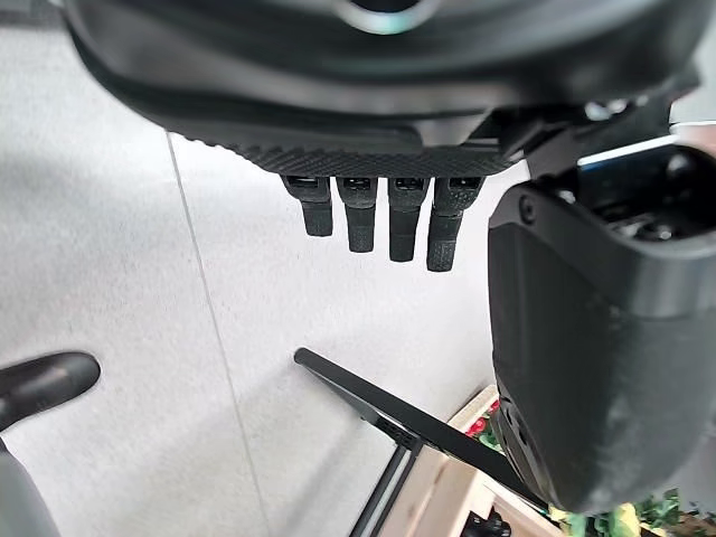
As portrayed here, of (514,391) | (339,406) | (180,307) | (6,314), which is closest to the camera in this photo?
(514,391)

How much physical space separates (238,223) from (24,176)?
242mm

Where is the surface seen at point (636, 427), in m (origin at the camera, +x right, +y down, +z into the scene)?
(0.043, 0.025, 0.056)

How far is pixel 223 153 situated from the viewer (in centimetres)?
50.6

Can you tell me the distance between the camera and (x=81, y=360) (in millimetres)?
422

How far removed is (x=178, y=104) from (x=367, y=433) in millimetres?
892

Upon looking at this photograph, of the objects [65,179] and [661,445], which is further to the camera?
[65,179]

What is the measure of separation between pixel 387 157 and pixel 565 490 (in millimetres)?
77

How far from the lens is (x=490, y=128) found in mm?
62

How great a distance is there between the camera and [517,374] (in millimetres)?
74

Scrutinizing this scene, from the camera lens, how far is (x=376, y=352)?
830 millimetres

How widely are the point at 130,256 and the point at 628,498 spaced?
53.9cm

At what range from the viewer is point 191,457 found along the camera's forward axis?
53.7cm

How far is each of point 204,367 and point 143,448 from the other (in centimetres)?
13.2

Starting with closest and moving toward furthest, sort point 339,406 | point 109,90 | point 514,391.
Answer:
1. point 109,90
2. point 514,391
3. point 339,406

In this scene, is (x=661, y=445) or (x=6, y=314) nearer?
(x=661, y=445)

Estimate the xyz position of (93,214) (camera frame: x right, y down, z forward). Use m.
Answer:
(-0.348, -0.081, 0.414)

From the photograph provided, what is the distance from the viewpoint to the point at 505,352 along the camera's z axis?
0.255 feet

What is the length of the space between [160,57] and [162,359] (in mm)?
547

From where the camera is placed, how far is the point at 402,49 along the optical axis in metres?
0.043

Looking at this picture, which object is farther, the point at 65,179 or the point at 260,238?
the point at 260,238

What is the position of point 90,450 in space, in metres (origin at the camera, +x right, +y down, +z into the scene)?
(-0.379, 0.224, 0.442)

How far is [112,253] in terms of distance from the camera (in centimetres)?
43.3
